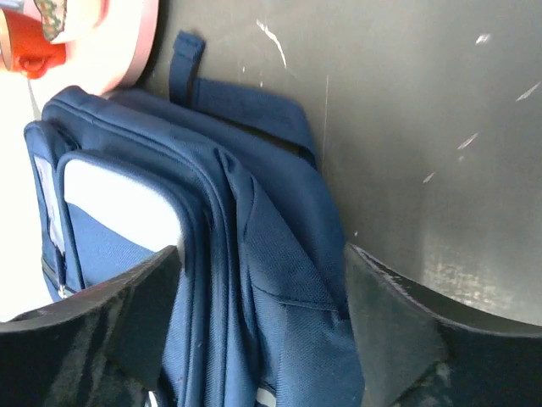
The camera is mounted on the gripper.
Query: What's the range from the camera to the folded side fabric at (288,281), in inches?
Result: 5.4in
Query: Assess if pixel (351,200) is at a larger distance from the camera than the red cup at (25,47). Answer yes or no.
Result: no
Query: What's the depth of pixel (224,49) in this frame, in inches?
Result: 9.5in
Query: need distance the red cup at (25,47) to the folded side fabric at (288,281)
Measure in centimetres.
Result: 40.3cm
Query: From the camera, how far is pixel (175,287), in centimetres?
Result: 9.5cm
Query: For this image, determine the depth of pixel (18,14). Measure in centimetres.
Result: 34.9cm
